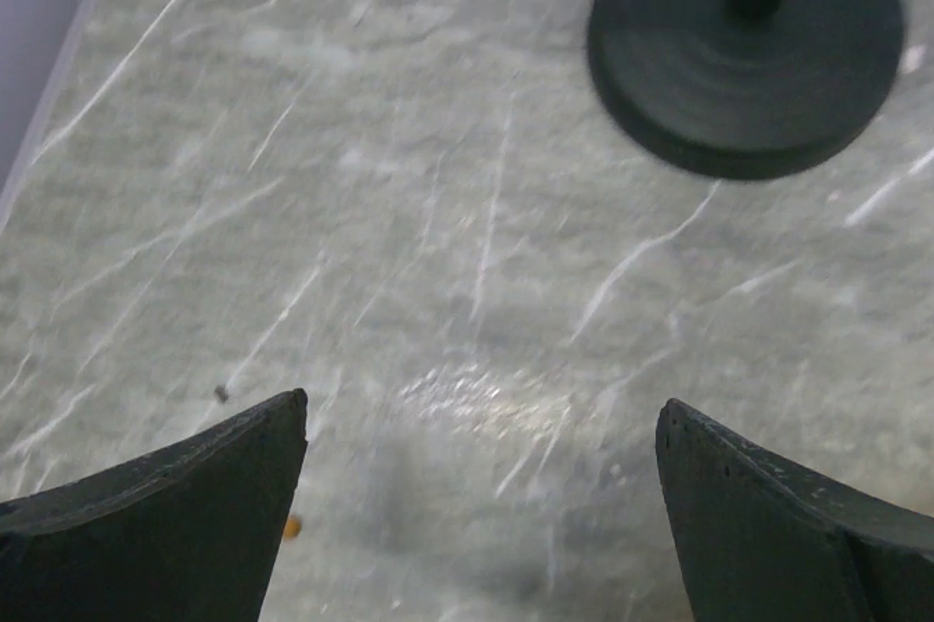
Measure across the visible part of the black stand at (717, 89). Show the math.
True size ≈ 9.9 cm
Endpoints: (597, 89), (888, 89)
Size in the image = 888 - 597 = 291 px
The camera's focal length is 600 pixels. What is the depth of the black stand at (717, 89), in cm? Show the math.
Depth = focal length · true size / size in the image = 600 · 9.9 / 291 = 20.4 cm
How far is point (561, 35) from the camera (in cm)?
23.0
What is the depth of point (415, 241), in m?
0.218
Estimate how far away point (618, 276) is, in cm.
20.8
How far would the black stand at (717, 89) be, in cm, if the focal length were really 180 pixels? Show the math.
Depth = focal length · true size / size in the image = 180 · 9.9 / 291 = 6.1 cm
